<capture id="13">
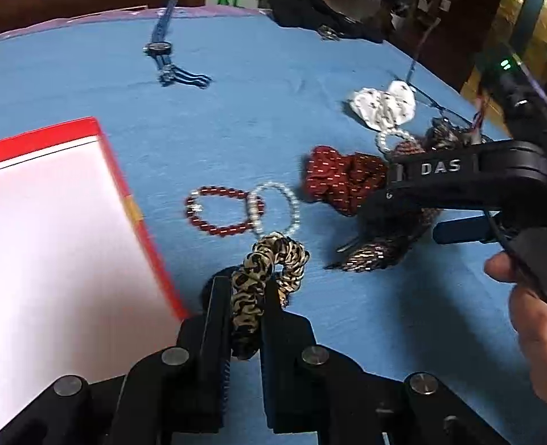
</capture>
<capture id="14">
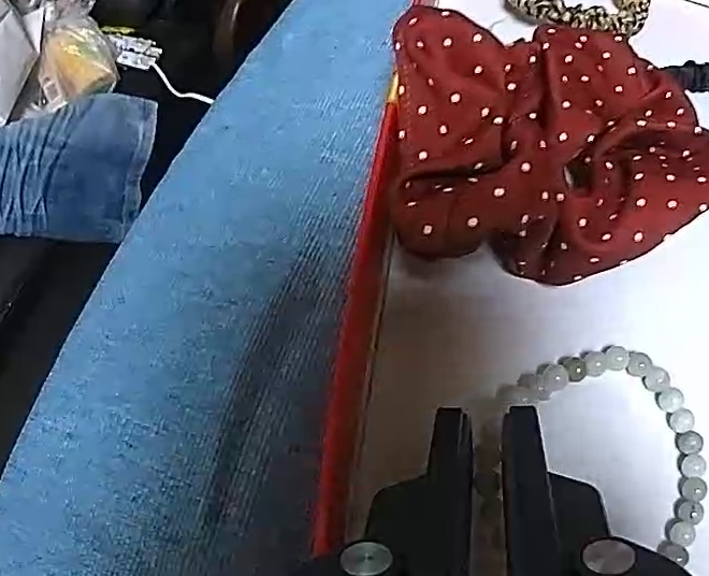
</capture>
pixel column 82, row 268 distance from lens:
64.9 centimetres
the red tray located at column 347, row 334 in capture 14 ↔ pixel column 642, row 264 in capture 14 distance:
8.5 centimetres
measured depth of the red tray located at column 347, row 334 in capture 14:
12.6 centimetres
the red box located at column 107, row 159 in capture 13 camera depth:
28.1 centimetres
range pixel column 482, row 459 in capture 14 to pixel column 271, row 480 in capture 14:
4.6 centimetres
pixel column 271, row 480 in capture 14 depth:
14.1 centimetres
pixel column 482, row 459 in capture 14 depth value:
13.5 centimetres
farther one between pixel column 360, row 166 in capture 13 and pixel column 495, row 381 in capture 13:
pixel column 360, row 166 in capture 13
